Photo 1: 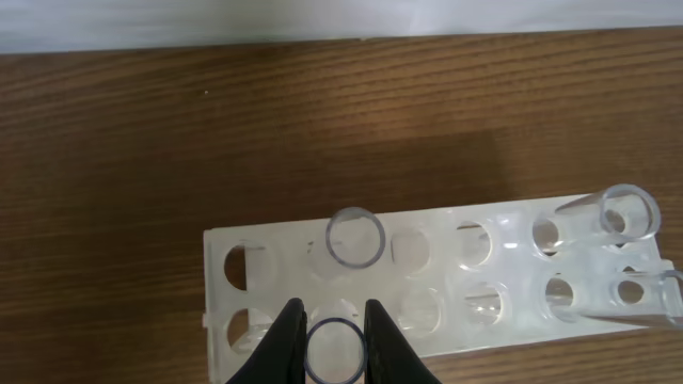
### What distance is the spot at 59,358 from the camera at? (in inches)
7.7

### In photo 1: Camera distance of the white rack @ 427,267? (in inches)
5.3

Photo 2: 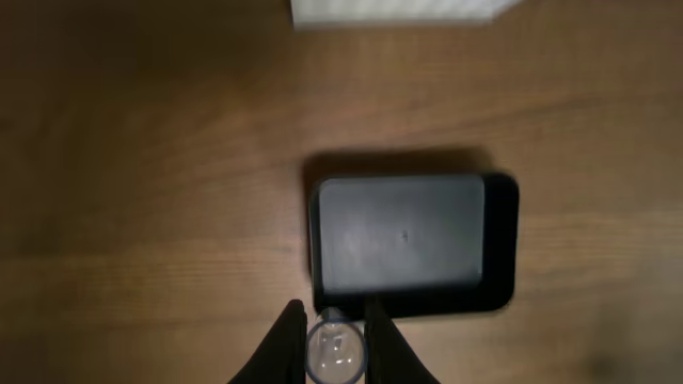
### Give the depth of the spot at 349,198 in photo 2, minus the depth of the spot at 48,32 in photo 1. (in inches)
4.0

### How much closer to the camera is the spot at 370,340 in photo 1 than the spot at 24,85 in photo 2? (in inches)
8.6

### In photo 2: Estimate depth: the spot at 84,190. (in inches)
12.1

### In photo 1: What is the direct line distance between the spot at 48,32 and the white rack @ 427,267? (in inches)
10.8

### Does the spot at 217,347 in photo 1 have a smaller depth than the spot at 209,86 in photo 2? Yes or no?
Yes

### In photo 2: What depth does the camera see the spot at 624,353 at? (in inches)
15.0

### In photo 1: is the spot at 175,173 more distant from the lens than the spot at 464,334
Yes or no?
Yes

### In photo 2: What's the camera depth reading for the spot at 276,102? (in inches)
12.4

